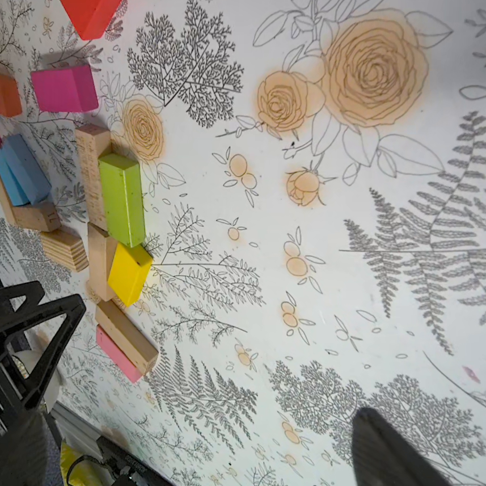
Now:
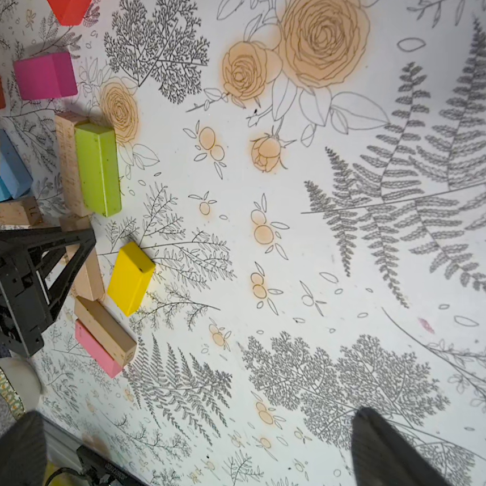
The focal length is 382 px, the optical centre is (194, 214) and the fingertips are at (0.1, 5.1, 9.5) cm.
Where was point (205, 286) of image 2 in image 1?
[232, 308]
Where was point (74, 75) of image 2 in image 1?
[94, 88]
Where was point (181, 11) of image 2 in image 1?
[213, 34]
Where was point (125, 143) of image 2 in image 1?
[149, 160]
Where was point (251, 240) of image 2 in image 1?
[283, 270]
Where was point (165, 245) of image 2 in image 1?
[191, 264]
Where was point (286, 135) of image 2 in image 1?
[326, 171]
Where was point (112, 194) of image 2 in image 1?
[135, 226]
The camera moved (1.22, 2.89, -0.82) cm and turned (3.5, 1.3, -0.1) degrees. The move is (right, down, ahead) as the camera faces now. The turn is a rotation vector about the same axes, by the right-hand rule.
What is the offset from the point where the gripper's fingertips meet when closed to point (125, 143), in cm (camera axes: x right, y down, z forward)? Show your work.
Same point in image 1: (149, 160)
Lens distortion: small
Corrected for the turn = (149, 160) rotated by (-3.5, -1.3, 0.1) degrees = (141, 183)
Disparity in y = 183 − 143 = 40 px
Pixels from centre = 183 − 214 = -31 px
Depth = (focal length × move down − pixels from centre × move ahead) / disparity = (382 × 2.89 − (-31) × (-0.82)) / 40 = (1103.98 − 25.42) / 40 = 1078.56 / 40 = 27.0 cm
Right of the camera ≈ -4.8 cm
Down from the camera ≈ -4.7 cm
Offset = (right, down, depth) − fingertips = (-4.8, -4.7, 27.0) − (0.1, 5.1, 9.5) = (-4.9, -9.8, 17.5) cm
If I closed now, would that point be between the fingertips? no
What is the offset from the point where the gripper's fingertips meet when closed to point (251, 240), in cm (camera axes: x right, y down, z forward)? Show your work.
Same point in image 1: (283, 270)
Lens distortion: small
Corrected for the turn = (283, 270) rotated by (-3.5, -1.3, 0.1) degrees = (275, 294)
Disparity in y = 294 − 240 = 54 px
Pixels from centre = 294 − 214 = 80 px
Depth = (focal length × move down − pixels from centre × move ahead) / disparity = (382 × 2.89 − 80 × (-0.82)) / 54 = (1103.98 − (-65.6)) / 54 = 1169.58 / 54 = 21.7 cm
Right of the camera = (x − centre x) × depth / focal length = (251 − 194) × 21.7 / 382 = 3.2 cm
Down from the camera = (y − centre y) × depth / focal length = (240 − 214) × 21.7 / 382 = 1.5 cm
Offset = (right, down, depth) − fingertips = (3.2, 1.5, 21.7) − (0.1, 5.1, 9.5) = (3.1, -3.6, 12.2) cm
If I closed now, would that point be between the fingertips? no
